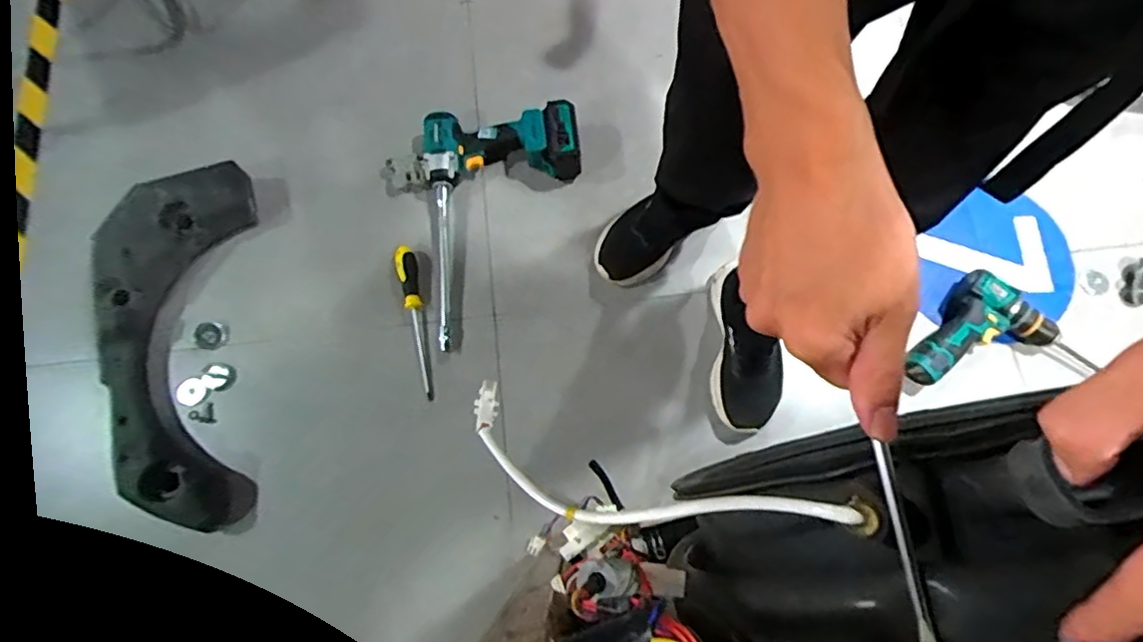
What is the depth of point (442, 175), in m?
0.924
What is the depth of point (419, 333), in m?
0.930
